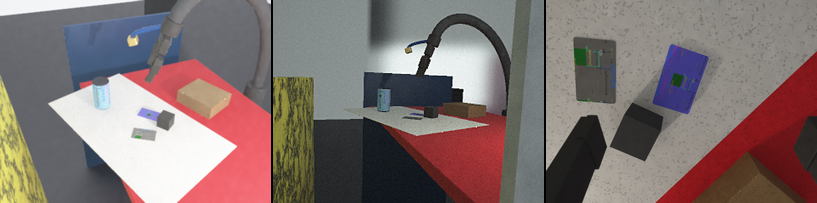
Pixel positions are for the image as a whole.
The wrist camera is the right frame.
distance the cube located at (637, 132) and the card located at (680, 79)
9.1 cm

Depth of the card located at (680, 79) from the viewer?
29.7 cm

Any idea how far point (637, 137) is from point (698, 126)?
9.5 cm

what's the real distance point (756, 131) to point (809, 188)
14.2 cm

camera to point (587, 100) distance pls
30.4 cm

